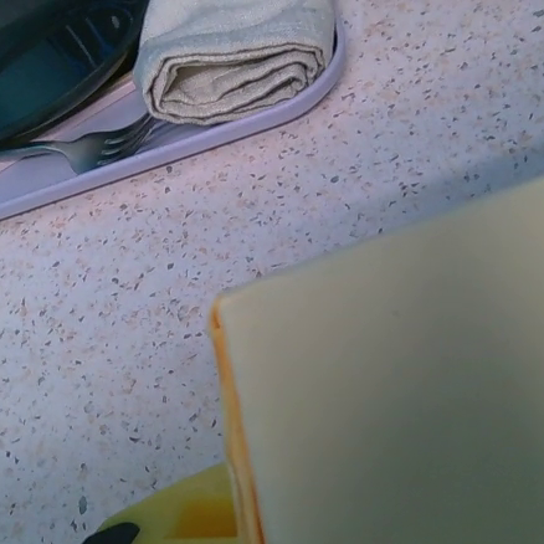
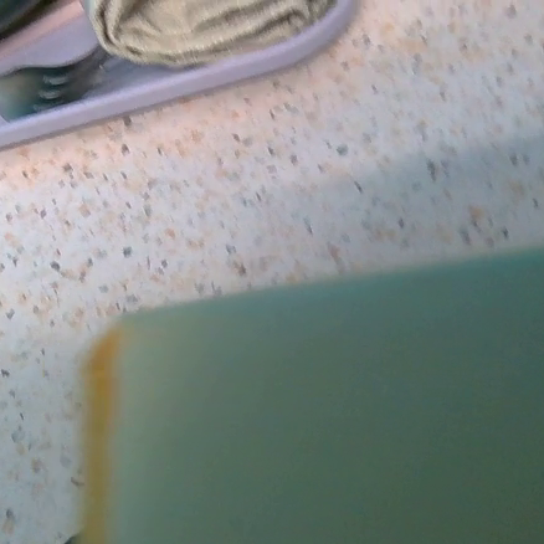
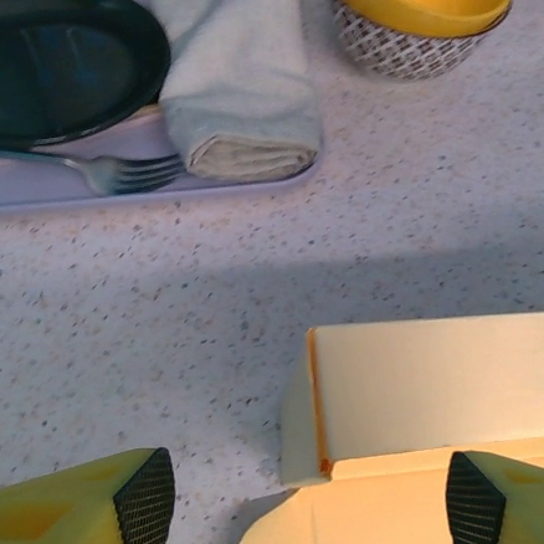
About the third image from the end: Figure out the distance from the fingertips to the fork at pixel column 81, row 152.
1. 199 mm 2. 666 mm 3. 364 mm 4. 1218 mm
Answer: 1
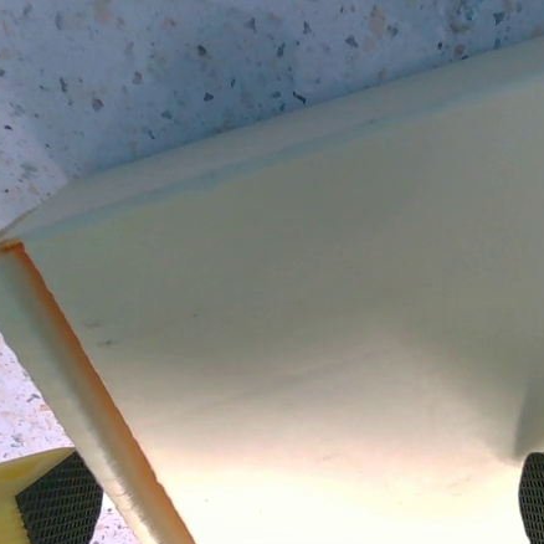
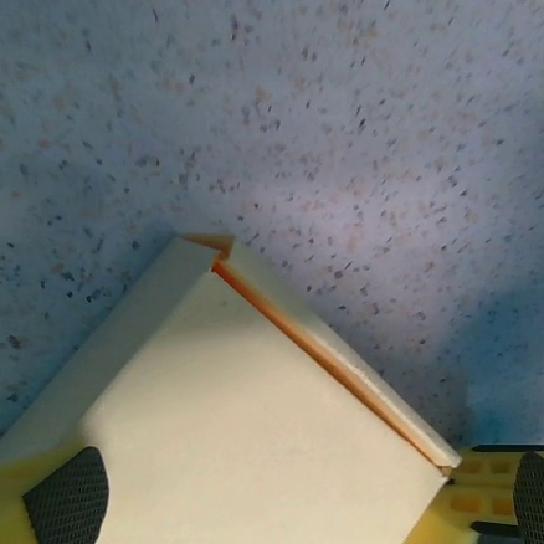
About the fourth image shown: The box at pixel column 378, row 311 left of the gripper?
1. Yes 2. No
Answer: 2
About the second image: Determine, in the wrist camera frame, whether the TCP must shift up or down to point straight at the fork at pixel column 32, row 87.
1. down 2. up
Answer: 2
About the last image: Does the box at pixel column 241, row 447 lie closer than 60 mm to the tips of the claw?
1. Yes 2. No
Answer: 1
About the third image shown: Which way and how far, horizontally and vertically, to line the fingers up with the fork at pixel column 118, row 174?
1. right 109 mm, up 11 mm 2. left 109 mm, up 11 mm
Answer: 2
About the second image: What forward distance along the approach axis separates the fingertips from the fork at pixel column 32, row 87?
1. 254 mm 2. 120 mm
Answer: 2
